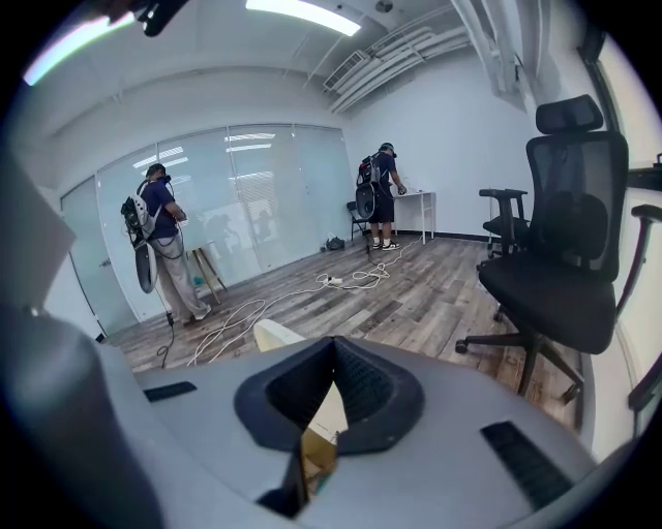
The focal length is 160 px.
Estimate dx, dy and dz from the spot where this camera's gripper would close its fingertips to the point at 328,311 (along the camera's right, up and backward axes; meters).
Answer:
(-0.016, -0.363, -1.081)

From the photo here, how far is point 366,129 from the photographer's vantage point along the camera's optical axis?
2.483m

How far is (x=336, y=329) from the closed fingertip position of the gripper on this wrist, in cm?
97.4

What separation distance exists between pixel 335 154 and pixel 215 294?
322.9cm

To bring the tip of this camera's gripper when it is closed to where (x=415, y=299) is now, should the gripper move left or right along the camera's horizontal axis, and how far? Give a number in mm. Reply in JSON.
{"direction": "right", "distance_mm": 647}

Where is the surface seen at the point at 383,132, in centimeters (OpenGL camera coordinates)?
(93.6, 227.9, -227.4)

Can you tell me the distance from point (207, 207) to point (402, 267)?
269.7 centimetres

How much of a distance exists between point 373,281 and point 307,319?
0.722 meters

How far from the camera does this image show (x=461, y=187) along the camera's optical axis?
1705 mm

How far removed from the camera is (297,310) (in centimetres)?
128.4

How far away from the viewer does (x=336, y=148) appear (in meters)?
2.827

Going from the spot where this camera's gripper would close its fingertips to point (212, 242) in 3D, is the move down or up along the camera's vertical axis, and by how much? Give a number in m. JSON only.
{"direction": "up", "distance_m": 0.268}

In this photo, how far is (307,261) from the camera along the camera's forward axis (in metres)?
2.501

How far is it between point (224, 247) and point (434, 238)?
3.287 metres

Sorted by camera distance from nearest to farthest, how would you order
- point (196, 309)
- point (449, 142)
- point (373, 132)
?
1. point (196, 309)
2. point (449, 142)
3. point (373, 132)

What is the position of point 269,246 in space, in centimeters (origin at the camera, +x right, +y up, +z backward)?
(-101.0, 20.4, -243.5)

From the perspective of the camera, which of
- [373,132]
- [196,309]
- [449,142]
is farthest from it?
[373,132]

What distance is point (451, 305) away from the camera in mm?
905

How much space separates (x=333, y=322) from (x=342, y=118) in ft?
12.676

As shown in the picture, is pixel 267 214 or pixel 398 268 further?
pixel 267 214

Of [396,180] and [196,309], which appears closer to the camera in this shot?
[196,309]

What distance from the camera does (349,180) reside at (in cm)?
310.6

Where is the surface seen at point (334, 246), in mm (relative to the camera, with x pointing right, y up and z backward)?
(60, 227, -2802)

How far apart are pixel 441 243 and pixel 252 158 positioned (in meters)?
3.142

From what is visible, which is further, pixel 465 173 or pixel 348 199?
pixel 348 199

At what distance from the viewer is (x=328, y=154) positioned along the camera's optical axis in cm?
275.2

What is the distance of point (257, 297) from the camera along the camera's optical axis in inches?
65.27
